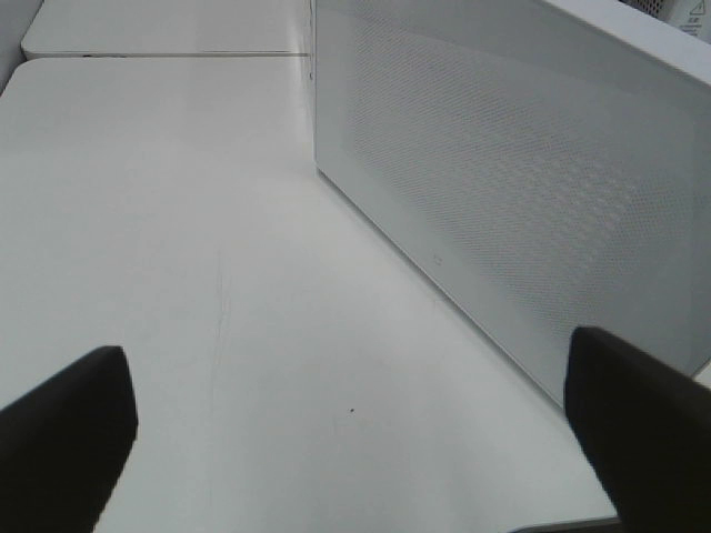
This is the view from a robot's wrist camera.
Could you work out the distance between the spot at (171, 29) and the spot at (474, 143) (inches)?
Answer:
about 21.4 in
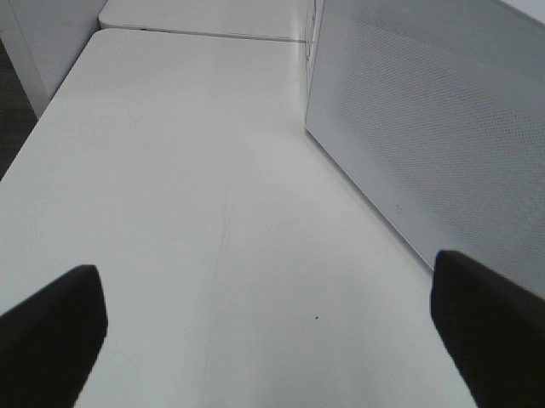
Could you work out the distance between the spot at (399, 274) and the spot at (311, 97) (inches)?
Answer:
about 9.2 in
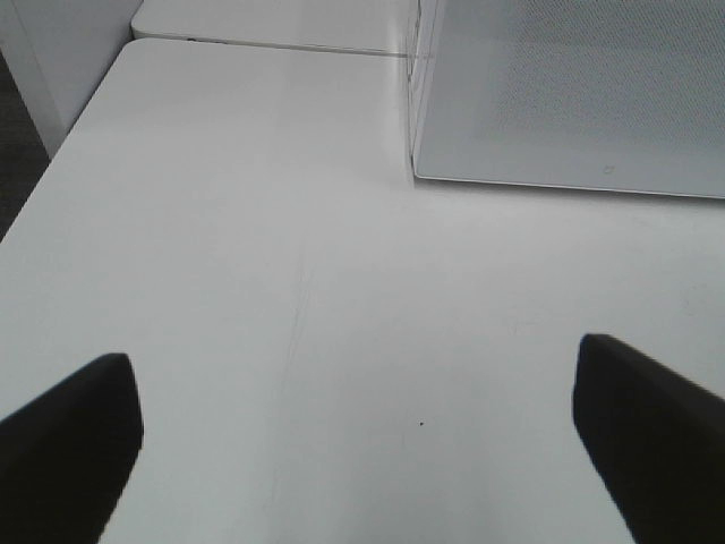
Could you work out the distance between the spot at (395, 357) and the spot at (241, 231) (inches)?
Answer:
about 7.1 in
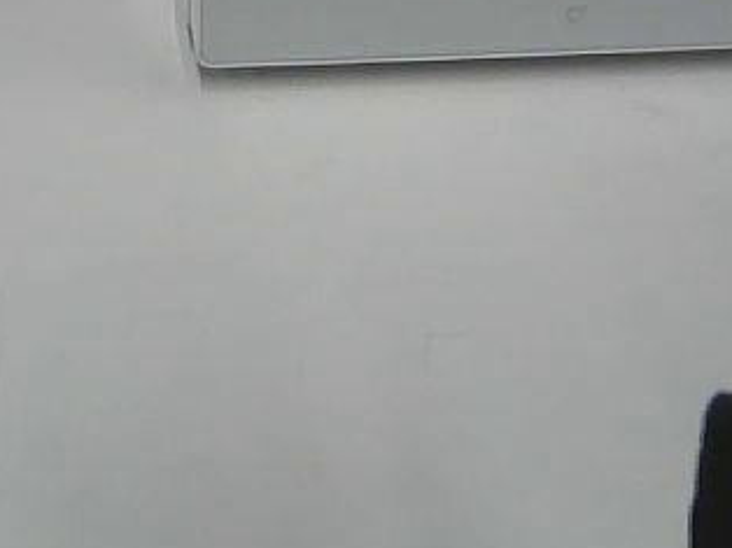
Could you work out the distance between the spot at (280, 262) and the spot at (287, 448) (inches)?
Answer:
about 3.5 in
